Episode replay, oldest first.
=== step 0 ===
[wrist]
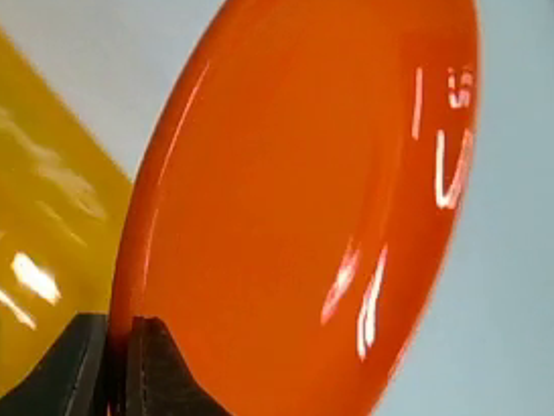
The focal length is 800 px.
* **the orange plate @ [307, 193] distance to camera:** 19.2 cm
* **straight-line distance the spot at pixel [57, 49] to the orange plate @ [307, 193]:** 16.7 cm
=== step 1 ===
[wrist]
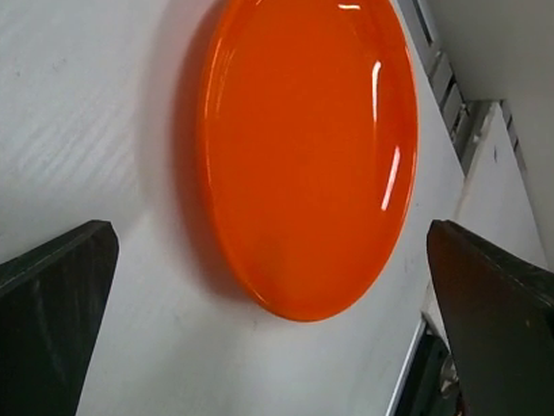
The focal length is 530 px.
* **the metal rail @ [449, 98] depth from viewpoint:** 39.6 cm
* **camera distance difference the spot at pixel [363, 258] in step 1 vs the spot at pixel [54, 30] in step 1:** 11.2 cm
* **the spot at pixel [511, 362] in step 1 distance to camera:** 9.3 cm
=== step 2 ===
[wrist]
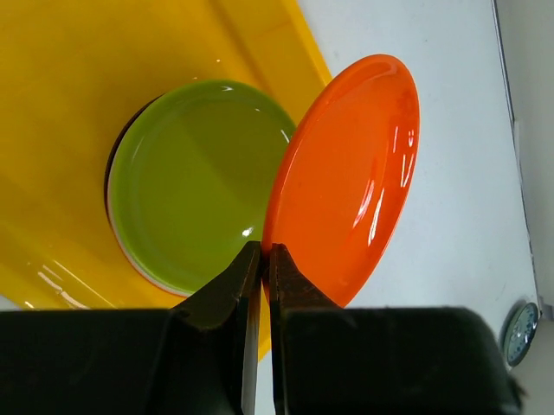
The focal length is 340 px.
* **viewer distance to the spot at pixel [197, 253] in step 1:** 18.6 cm
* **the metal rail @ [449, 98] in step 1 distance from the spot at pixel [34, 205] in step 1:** 33.2 cm
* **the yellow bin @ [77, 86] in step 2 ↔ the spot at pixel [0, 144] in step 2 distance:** 5.7 cm
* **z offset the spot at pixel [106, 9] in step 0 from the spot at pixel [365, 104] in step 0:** 12.9 cm
